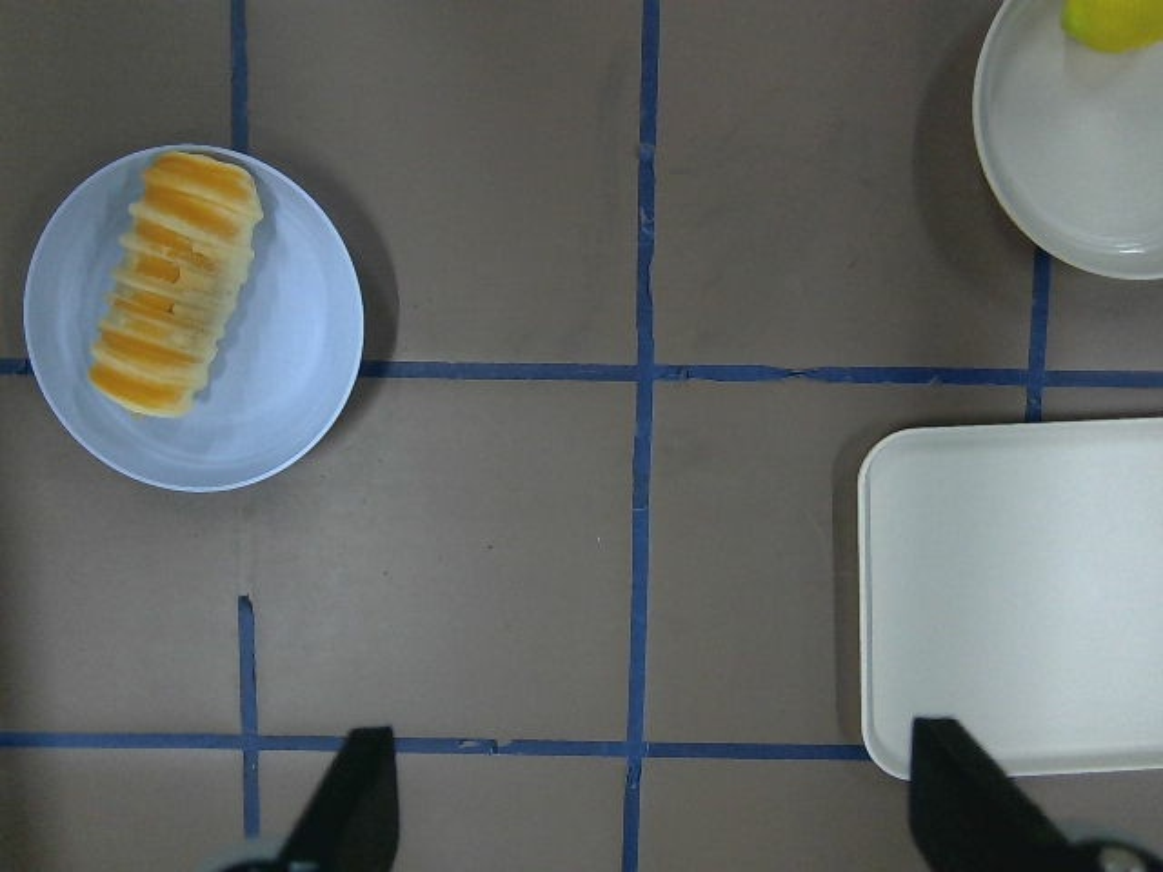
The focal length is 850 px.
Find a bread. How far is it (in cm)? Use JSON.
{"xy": [178, 277], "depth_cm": 46.9}
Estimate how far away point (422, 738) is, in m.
0.541
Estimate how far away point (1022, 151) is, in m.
0.496
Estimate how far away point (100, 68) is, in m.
0.503
